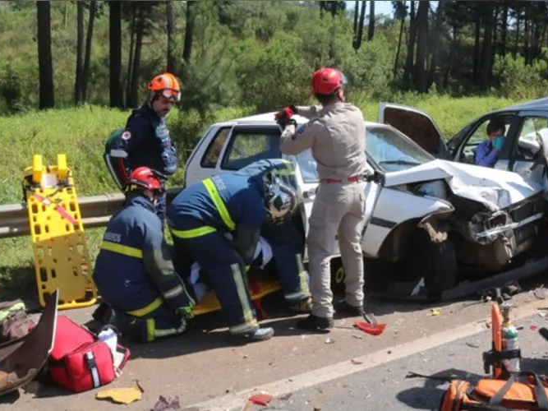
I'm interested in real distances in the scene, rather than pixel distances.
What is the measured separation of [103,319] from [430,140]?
15.4 ft

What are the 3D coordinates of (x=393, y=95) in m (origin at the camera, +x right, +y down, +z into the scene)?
(4.14, -3.79, 23.59)

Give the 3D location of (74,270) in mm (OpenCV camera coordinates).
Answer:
(-1794, 588, 6309)

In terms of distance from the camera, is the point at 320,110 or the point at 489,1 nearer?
the point at 320,110

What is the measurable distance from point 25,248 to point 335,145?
12.9ft

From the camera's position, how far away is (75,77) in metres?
31.4

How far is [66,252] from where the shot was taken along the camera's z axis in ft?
20.8

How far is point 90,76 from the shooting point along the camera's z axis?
105 feet

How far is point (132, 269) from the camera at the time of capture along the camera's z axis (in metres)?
5.25

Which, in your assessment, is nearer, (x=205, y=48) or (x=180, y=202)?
(x=180, y=202)

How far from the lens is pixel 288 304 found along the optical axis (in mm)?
6049

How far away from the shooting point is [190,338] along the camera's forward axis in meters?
5.56

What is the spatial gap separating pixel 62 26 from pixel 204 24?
2867 centimetres

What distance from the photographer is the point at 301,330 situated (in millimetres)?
5633

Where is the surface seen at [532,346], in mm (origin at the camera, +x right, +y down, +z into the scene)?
(1942, 1059, 5079)

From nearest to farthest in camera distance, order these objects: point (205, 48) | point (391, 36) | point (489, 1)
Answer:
1. point (205, 48)
2. point (489, 1)
3. point (391, 36)

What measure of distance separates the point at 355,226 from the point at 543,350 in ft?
5.74

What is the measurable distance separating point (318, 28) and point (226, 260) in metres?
12.8

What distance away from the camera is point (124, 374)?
4848 mm

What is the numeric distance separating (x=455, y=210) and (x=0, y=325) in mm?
3730

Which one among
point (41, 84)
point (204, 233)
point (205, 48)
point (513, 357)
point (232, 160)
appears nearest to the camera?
point (513, 357)

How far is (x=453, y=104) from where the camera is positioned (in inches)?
972

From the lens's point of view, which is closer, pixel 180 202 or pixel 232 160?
pixel 180 202
